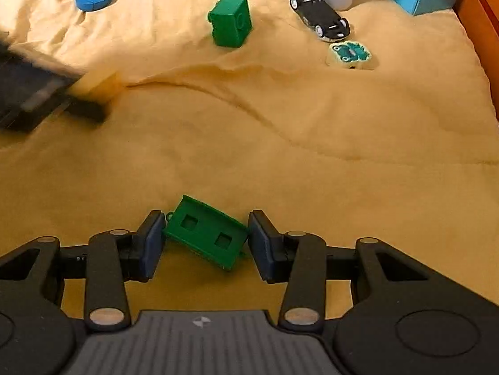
Which would survive longer if the image were gradually cropped from the right: the green cube brick at pixel (x=231, y=21) or the black toy car at pixel (x=320, y=14)? the green cube brick
After turning the image 90 degrees counterclockwise, is the black toy car at pixel (x=320, y=14) below or above the flat green brick at pixel (x=206, y=237)? above
Sliding the small frog eraser at pixel (x=350, y=54) away from the flat green brick at pixel (x=206, y=237)? Push it left or right, as the camera sees it? right
To shift a zoomed-in viewing window from the small frog eraser at pixel (x=350, y=54) over to the green cube brick at pixel (x=231, y=21), would the window move left or right? left
To get the small frog eraser at pixel (x=350, y=54) sharp after focusing on the flat green brick at pixel (x=206, y=237), would the focus have to move farther out? yes
